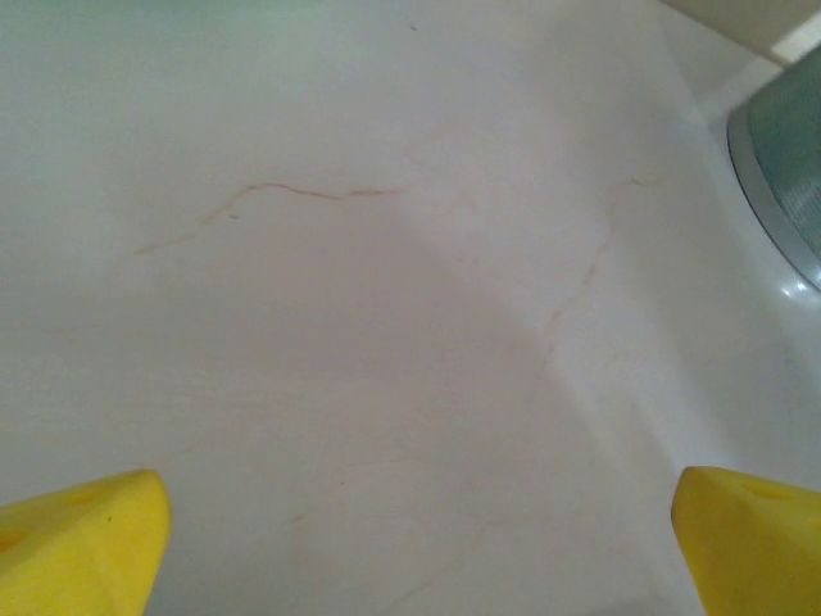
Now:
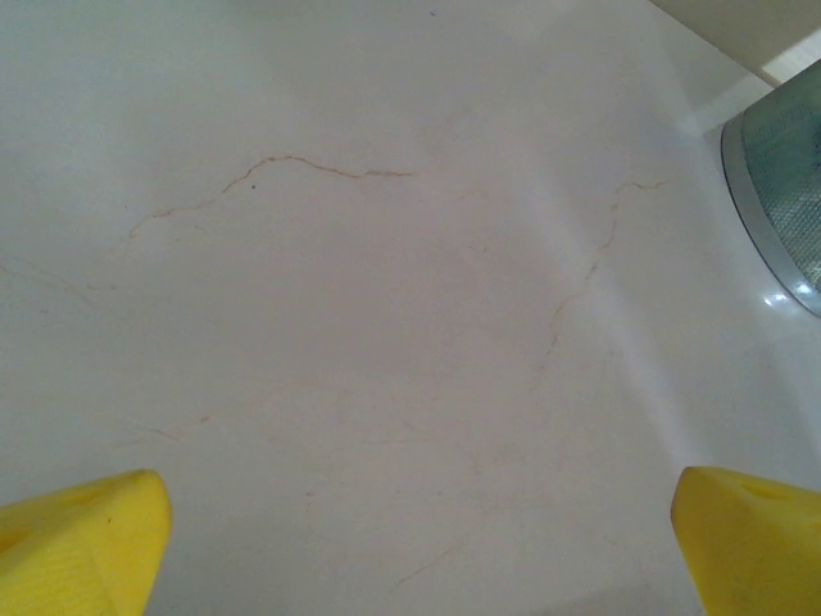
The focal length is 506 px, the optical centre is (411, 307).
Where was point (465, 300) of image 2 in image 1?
[454, 314]
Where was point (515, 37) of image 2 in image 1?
[500, 44]
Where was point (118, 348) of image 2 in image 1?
[104, 384]
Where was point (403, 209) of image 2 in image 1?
[388, 227]
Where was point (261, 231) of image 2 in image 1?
[243, 260]
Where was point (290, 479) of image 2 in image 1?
[278, 504]
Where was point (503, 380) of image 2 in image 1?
[497, 392]
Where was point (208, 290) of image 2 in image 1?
[191, 322]
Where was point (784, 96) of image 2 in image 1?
[791, 79]
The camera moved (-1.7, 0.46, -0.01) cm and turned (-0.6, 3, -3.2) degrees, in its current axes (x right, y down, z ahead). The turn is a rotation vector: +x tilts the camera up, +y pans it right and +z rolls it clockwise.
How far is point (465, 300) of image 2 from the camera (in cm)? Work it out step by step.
Same point in image 1: (454, 314)
Lens distortion: small
Without the rotation = (454, 314) rotated by (0.6, -3, 3.2) degrees = (427, 310)
Parallax in x = 427 − 465 = -38 px
Pixels from centre = 427 − 411 = 16 px
Depth = (focal length × move right − pixels from centre × move ahead) ÷ parallax = (506 × (-1.7) − 16 × (-0.01)) ÷ (-38) = (-860.2 − (-0.16)) ÷ (-38) = -860.04 ÷ (-38) = 22.6 cm
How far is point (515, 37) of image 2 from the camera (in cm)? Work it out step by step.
Same point in image 1: (500, 44)
Lens distortion: small
Without the rotation = (500, 44) rotated by (0.6, -3, 3.2) degrees = (488, 44)
Parallax in x = 488 − 515 = -27 px
Pixels from centre = 488 − 411 = 77 px
Depth = (focal length × move right − pixels from centre × move ahead) ÷ parallax = (506 × (-1.7) − 77 × (-0.01)) ÷ (-27) = (-860.2 − (-0.77)) ÷ (-27) = -859.43 ÷ (-27) = 31.8 cm
